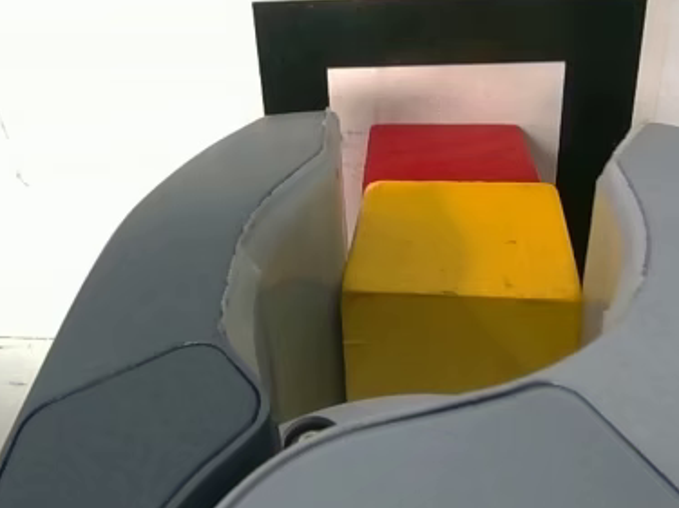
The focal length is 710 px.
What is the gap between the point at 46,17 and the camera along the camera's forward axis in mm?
183

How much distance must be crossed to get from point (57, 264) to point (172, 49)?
85 mm

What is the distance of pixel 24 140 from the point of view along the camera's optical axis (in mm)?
203

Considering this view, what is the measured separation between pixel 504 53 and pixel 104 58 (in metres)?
0.107

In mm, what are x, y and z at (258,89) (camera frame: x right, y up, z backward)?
(-22, 45, -188)

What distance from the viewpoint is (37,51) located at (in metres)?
0.188

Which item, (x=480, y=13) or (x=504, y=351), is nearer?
(x=504, y=351)

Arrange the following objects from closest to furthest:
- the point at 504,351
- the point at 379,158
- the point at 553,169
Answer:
the point at 504,351, the point at 379,158, the point at 553,169

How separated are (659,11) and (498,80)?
0.137ft

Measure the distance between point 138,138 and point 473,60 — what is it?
96 millimetres

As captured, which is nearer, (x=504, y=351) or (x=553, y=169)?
(x=504, y=351)

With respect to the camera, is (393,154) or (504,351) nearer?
(504,351)

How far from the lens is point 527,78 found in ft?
0.588

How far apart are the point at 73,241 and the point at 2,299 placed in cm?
3.8

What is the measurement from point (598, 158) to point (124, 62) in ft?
0.430

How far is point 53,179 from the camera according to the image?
0.209 m

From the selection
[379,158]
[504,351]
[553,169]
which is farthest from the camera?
[553,169]

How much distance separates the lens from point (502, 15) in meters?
0.171

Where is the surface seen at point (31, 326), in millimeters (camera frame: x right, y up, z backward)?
(-104, -24, -241)

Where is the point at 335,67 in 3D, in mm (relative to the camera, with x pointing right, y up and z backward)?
(-1, 49, -183)

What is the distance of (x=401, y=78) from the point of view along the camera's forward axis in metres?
0.183

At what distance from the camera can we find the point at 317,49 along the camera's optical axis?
0.180 m

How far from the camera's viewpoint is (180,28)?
18.1 cm
